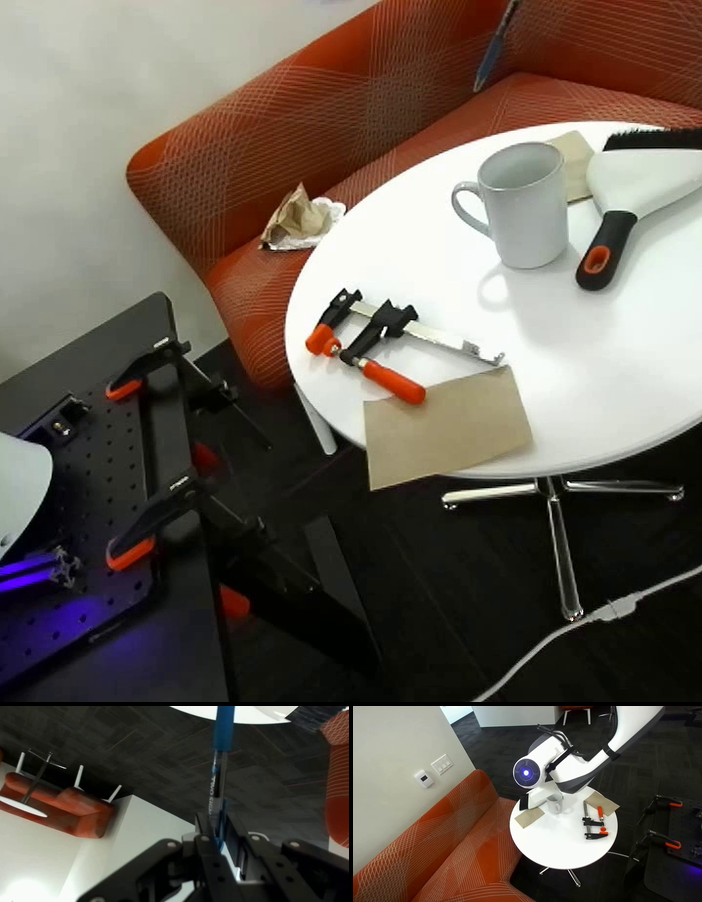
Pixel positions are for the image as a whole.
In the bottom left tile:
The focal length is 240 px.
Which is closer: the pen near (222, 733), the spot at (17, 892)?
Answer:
The pen near (222, 733)
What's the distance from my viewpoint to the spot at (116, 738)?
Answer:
228.8 centimetres
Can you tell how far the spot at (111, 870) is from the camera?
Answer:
338.5 centimetres
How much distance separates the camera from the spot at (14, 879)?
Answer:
399.9 centimetres
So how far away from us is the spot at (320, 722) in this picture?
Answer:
38.6 centimetres
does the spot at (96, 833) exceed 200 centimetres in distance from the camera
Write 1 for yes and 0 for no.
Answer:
1
